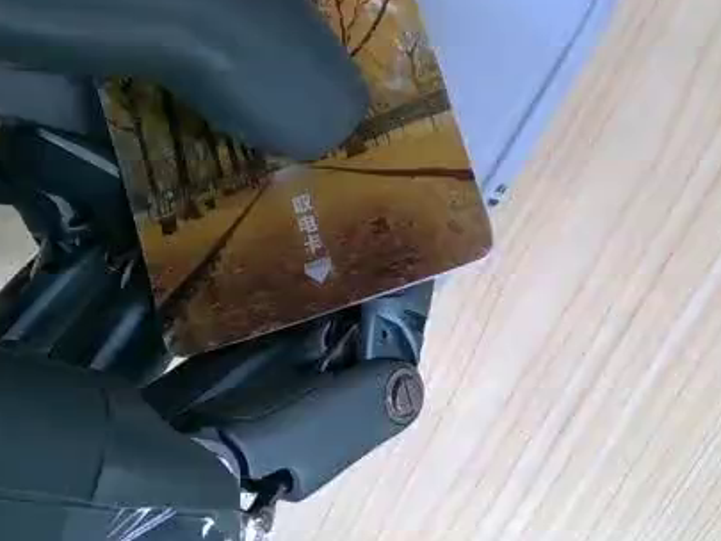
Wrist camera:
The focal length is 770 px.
The z-distance from the camera to the surface at (680, 207) is 19.5 cm.
The surface at (597, 351) lies at roughly 21.0 cm from the camera.
Between the surface at (595, 246) and the surface at (638, 118), the distance is 3.4 cm.
The distance from the surface at (680, 207) to the surface at (597, 351) is 4.4 cm.
